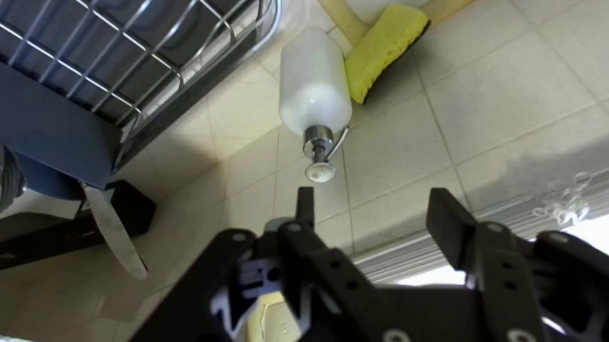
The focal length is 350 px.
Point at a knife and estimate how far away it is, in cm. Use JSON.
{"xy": [114, 232], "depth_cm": 39.1}
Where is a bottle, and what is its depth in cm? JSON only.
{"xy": [315, 81], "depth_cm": 33.7}
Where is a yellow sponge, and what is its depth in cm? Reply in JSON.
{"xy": [382, 49], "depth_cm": 38.3}
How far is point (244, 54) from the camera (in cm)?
31.1
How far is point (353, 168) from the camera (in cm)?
38.6
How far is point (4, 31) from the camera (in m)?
0.363
